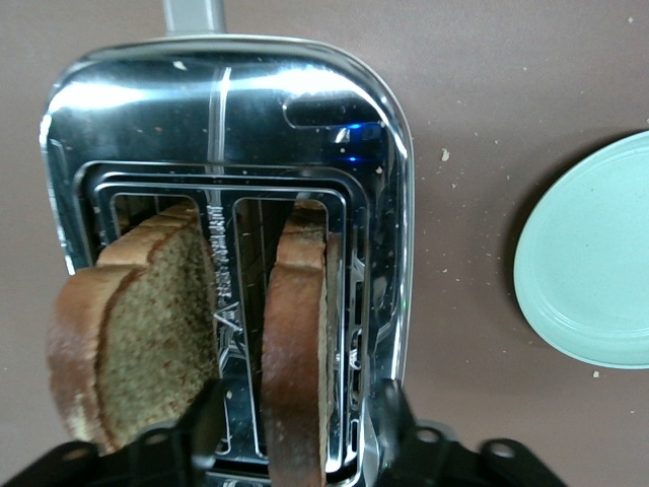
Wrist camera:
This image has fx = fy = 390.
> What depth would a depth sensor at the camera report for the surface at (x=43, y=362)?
45.0 centimetres
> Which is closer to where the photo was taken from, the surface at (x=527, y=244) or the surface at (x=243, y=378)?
the surface at (x=243, y=378)
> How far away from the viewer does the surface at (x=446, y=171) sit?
31.2 centimetres
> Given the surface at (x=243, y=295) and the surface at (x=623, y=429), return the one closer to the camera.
the surface at (x=243, y=295)
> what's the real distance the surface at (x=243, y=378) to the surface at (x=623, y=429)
40.1 centimetres
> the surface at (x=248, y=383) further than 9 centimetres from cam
yep
